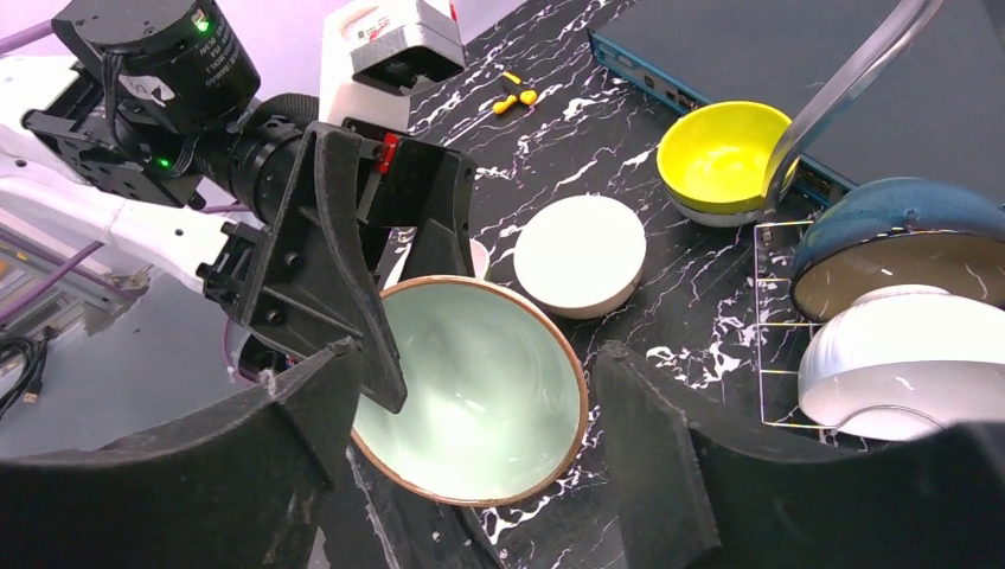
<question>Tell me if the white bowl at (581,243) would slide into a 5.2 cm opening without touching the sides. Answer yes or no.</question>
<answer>no</answer>
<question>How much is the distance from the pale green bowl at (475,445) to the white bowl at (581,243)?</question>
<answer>26.7 cm</answer>
